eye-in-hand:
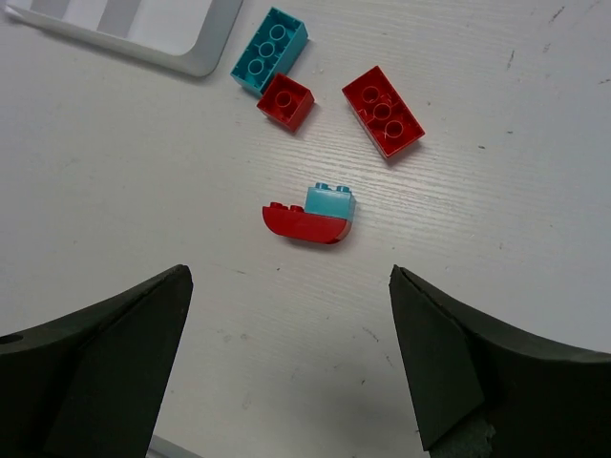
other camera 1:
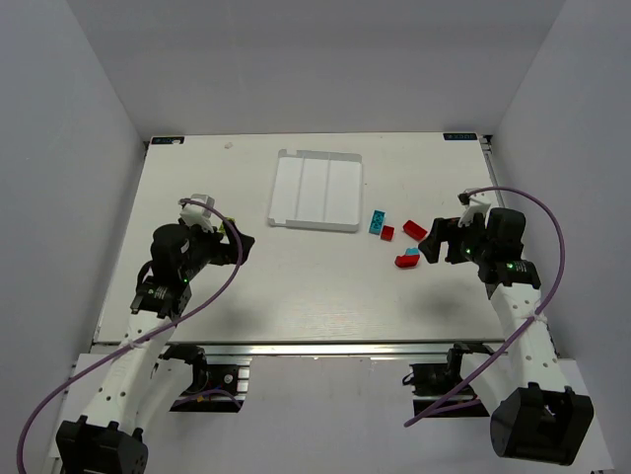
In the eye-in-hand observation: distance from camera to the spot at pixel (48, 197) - 362 mm
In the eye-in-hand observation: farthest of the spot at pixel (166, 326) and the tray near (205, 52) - the tray near (205, 52)
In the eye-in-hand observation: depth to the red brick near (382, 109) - 274 mm
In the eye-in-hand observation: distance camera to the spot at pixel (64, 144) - 362 mm
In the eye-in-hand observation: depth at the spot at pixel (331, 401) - 286 mm
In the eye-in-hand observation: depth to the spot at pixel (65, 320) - 91 mm
